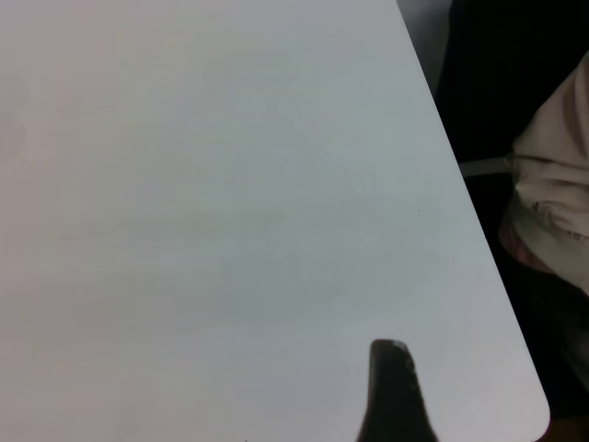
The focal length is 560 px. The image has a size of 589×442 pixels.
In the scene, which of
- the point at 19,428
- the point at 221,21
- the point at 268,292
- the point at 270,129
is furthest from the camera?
the point at 221,21

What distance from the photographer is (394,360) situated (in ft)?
0.381

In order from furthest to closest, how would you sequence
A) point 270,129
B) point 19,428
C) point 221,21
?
point 221,21
point 270,129
point 19,428

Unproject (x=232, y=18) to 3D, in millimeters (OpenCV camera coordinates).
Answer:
(-68, -247, 672)

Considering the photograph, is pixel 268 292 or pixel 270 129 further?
pixel 270 129

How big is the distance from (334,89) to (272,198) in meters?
0.164

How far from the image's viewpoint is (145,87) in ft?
1.981

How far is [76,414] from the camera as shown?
42.0 cm

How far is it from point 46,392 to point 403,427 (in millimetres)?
404

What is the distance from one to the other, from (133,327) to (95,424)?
78 millimetres

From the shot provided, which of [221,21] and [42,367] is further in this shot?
[221,21]

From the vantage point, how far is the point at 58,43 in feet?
2.067

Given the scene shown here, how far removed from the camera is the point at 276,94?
24.07 inches

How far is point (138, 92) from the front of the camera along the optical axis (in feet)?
1.965

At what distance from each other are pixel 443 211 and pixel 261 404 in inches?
9.93

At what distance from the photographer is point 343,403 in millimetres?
437

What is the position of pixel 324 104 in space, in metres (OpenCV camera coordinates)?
(0.038, -0.132, 0.608)

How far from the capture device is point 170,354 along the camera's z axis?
449 mm

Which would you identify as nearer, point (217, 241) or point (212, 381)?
point (212, 381)

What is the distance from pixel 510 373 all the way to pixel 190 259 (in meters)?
0.285

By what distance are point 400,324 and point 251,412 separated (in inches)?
5.68

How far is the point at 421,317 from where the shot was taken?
1.576 feet

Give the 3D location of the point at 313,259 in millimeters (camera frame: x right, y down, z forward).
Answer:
(22, 30, 504)
